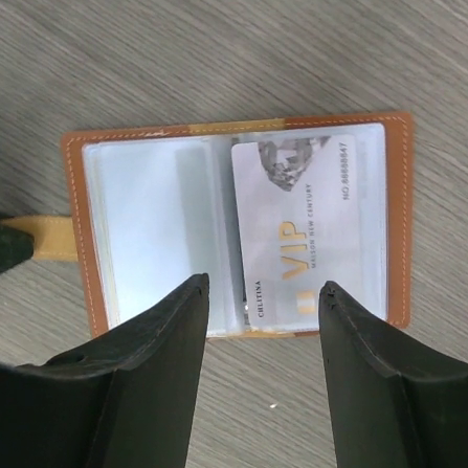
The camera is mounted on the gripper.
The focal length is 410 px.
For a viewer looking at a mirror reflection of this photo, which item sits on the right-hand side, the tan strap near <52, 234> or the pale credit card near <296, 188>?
the tan strap

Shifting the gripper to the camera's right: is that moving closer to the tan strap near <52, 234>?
no

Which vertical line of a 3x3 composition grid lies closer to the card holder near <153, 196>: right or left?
left

